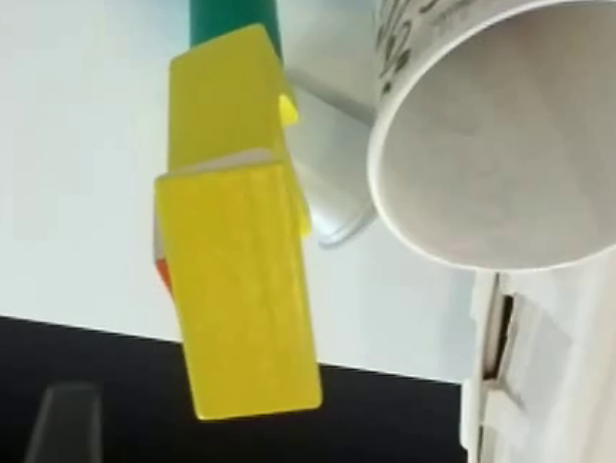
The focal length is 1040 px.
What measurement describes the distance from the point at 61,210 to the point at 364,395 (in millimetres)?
513

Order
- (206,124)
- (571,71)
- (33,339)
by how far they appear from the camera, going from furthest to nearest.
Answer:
1. (33,339)
2. (571,71)
3. (206,124)

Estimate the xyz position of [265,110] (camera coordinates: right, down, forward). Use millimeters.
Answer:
(-12, -31, 276)

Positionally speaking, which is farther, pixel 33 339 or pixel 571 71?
pixel 33 339

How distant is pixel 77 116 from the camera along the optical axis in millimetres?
391

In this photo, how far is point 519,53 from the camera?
1.165 feet

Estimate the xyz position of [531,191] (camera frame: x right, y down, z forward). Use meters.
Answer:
(0.064, -0.011, 0.318)

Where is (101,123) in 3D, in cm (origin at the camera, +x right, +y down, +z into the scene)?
(-7.8, -4.1, 39.4)

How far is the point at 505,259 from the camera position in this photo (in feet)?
0.996

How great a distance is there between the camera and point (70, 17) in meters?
0.362

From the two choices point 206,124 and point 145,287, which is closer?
point 206,124

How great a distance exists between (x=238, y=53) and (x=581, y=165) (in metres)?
0.105

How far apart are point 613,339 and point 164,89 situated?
0.187 metres

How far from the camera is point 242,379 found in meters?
0.237

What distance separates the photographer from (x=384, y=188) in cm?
28.2

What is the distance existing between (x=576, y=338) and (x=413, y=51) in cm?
16.8

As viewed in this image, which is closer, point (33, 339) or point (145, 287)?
point (145, 287)

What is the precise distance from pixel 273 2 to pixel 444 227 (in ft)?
0.300

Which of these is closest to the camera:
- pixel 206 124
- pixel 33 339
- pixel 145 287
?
pixel 206 124

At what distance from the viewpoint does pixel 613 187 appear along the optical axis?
0.307 m

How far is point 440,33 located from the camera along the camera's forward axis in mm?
261

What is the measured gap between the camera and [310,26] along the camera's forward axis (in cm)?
37.5
